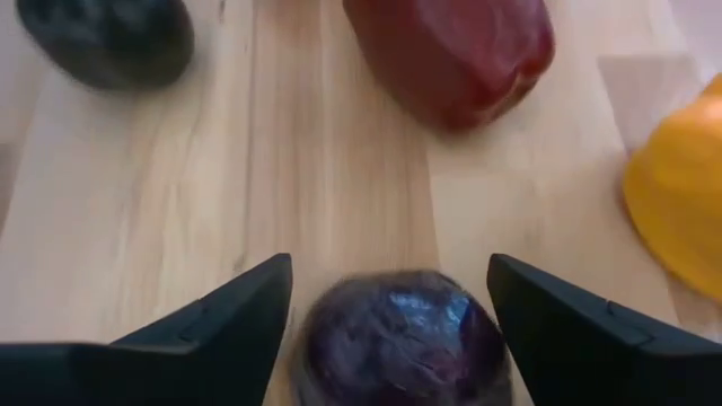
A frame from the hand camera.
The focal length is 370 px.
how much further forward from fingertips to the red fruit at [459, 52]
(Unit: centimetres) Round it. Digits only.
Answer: 3
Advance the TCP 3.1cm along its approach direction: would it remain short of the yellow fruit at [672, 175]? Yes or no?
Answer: no
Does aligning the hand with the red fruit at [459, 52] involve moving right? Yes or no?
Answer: yes
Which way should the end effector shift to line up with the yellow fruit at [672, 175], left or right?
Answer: right
